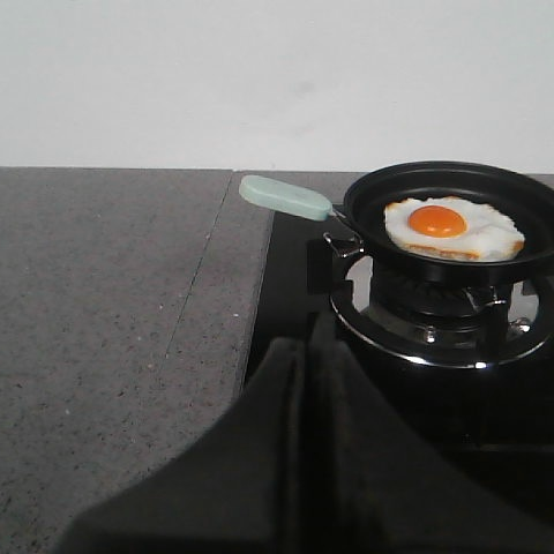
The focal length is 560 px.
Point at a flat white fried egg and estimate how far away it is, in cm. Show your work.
Position in the image: (455, 230)
Endpoints: (386, 222), (521, 233)
Span in pixels = sqrt((521 - 386)^2 + (233 - 222)^2) = 135 px
True span ≈ 9.8 cm
Depth = focal length * true span / span in pixels = 560 * 9.8 / 135 = 40.7 cm
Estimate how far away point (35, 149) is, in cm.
70.1
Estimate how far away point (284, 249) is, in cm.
54.2
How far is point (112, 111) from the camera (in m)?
0.672
